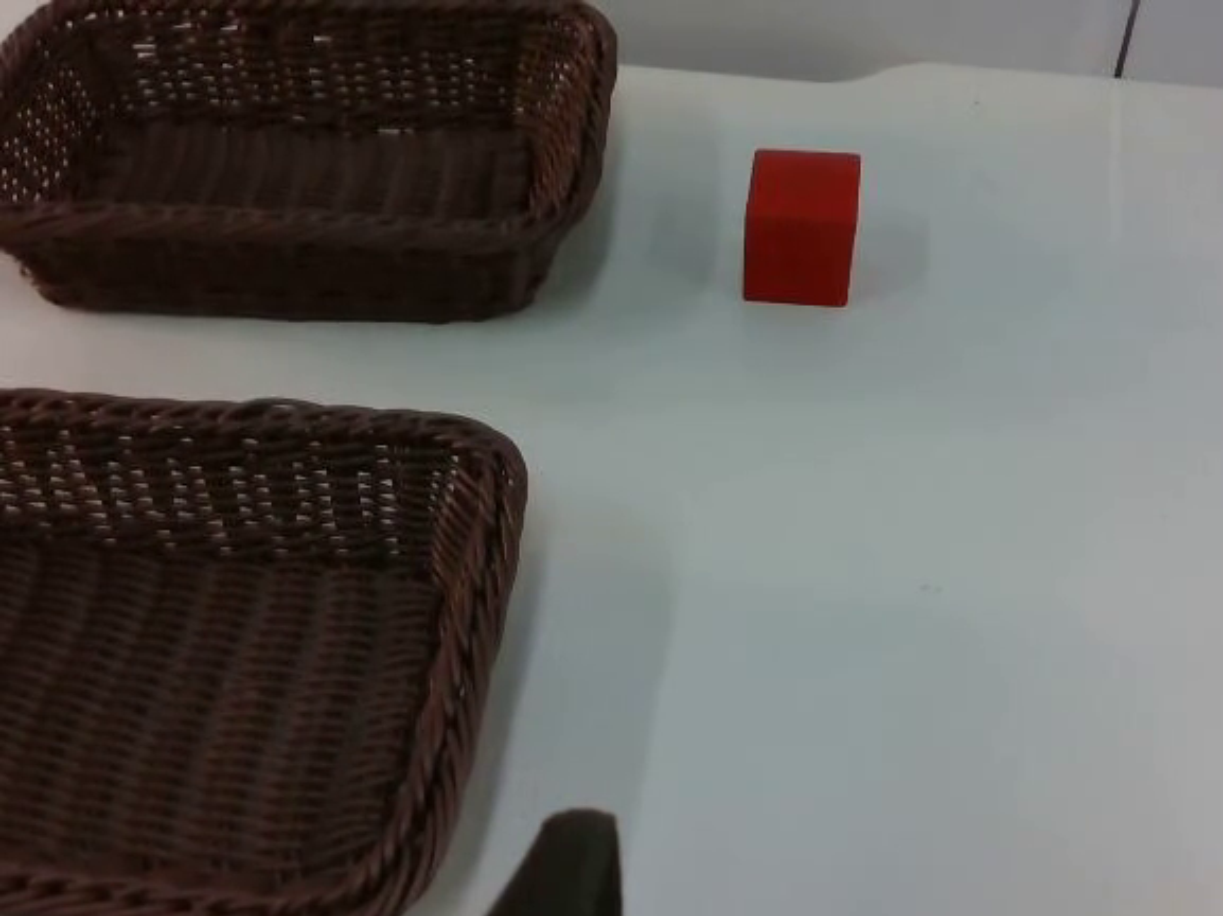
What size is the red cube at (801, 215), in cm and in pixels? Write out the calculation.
Real size: about 6.6 cm
Endpoints: (795, 301), (806, 153)
Size in pixels = sqrt((806 - 795)^2 + (301 - 153)^2) = 148 px
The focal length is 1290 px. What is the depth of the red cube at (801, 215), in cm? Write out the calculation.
Distance from the camera = focal length * real size / size in pixels = 1290 * 6.6 / 148 = 57.5 cm
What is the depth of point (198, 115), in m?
0.68
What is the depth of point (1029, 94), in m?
0.71
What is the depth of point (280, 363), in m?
0.58
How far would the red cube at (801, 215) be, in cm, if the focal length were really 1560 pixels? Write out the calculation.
Distance from the camera = focal length * real size / size in pixels = 1560 * 6.6 / 148 = 69.6 cm
